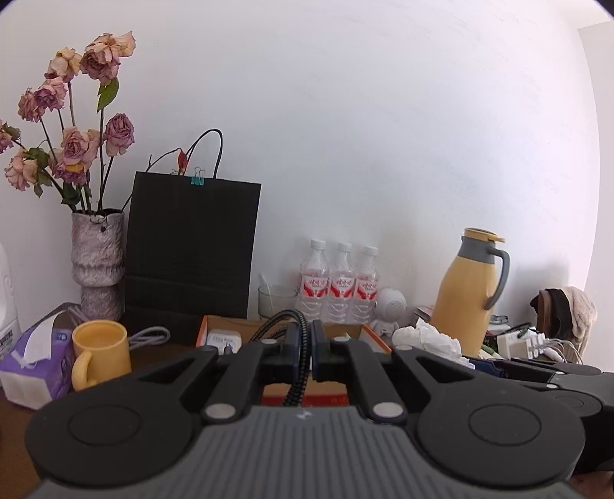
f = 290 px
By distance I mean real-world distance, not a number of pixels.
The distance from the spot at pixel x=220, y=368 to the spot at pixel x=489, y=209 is 90cm.
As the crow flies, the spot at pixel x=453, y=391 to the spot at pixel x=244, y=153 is 61cm.
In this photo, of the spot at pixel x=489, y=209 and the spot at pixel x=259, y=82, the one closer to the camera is the spot at pixel x=259, y=82.
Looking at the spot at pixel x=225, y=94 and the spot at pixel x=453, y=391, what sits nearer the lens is the spot at pixel x=453, y=391.
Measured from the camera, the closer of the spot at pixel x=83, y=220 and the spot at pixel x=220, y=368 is the spot at pixel x=220, y=368.
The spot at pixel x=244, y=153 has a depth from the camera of 59cm.
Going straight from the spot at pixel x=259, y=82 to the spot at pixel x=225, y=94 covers 8cm.
